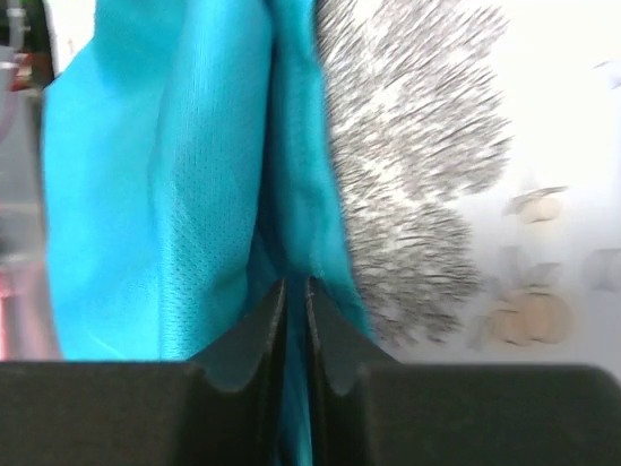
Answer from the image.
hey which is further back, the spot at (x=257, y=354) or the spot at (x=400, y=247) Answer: spot at (x=400, y=247)
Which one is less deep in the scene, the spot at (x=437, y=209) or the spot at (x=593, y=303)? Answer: spot at (x=593, y=303)
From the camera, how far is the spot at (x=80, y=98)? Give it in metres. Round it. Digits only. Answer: 0.21
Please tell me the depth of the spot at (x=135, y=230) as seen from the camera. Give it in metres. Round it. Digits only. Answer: 0.18
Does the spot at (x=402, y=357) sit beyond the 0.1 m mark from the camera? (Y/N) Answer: N.
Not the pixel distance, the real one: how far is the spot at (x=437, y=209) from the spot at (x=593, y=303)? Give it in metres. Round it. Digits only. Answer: 0.04
